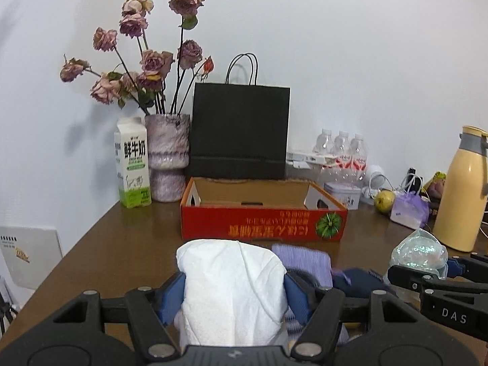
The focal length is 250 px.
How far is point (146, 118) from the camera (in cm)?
60.4
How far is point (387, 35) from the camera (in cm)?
61.3
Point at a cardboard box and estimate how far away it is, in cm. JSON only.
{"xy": [217, 209], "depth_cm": 44.6}
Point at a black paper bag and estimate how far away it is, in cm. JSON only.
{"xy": [239, 122], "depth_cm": 62.2}
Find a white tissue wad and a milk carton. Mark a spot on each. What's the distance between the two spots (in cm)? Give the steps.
White tissue wad: pixel (236, 303), depth ≈ 13.0 cm
Milk carton: pixel (131, 137), depth ≈ 56.7 cm
Offset in the image plane ≈ 35.5 cm
Depth offset = 56.7 − 13.0 = 43.7 cm
Straight-line distance = √(offset in the image plane² + depth offset²) = √(35.5² + 43.7²) = 56.3 cm
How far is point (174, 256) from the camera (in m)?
0.416
